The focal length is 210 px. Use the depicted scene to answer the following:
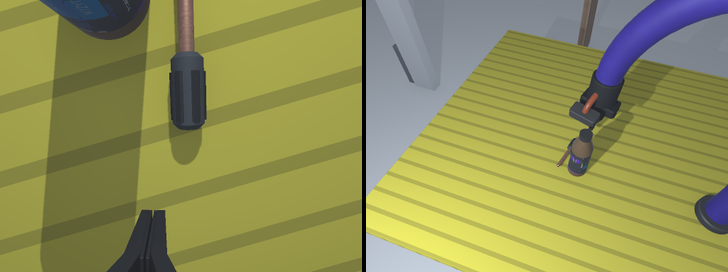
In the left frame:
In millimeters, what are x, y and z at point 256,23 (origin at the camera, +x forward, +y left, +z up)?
(119, -44, 66)

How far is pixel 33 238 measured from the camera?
138 mm

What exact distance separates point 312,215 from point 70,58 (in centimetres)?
18.6

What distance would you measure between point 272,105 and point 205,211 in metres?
0.080

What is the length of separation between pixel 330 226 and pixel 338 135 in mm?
64

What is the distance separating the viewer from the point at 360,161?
142 millimetres

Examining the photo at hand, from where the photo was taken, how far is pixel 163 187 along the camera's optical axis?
0.449ft

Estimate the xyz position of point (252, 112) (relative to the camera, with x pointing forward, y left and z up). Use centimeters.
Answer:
(13.0, -4.5, 1.5)

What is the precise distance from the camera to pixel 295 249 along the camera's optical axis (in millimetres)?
153

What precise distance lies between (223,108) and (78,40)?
9.5cm

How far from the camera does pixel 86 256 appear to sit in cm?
14.3

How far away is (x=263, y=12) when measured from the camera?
11.8 centimetres

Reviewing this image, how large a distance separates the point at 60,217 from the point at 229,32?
15.8cm

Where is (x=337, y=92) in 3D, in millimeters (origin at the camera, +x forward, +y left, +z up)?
(131, -97, 28)

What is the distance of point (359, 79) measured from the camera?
5.14 inches

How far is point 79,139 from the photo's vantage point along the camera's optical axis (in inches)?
4.99

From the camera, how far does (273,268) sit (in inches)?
6.09
